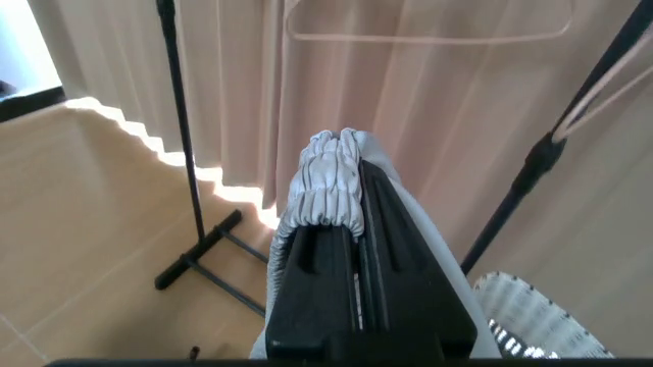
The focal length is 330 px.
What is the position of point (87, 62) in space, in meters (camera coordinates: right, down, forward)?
(-0.859, -0.444, 1.197)

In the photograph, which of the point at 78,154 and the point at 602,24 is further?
the point at 78,154

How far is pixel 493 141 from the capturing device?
80.7 cm

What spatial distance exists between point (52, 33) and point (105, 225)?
0.720 m

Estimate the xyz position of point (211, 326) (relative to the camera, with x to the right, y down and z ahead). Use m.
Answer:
(-0.316, 0.404, 0.937)

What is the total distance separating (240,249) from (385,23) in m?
0.809

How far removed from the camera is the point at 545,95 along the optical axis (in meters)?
0.703

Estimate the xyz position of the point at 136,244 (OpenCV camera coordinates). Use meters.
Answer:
(-0.609, 0.195, 1.075)

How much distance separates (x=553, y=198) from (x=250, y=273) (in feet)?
2.923

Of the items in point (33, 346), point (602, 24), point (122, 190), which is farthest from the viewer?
point (122, 190)

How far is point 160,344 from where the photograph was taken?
88.9 cm

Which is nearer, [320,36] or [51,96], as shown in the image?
[320,36]

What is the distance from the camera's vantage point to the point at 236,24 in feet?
2.794

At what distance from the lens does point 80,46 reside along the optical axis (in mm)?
1154

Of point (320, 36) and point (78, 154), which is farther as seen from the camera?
point (78, 154)

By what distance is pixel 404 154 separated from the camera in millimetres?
923

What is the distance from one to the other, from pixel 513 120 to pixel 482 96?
93 millimetres

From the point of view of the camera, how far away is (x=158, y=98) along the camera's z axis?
1166mm

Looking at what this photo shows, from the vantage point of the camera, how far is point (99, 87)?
126.3 centimetres

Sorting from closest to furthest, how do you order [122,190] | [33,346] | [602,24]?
1. [602,24]
2. [33,346]
3. [122,190]

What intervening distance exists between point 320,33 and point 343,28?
0.192 feet

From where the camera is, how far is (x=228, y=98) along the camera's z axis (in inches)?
39.63

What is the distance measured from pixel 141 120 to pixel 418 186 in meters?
1.071
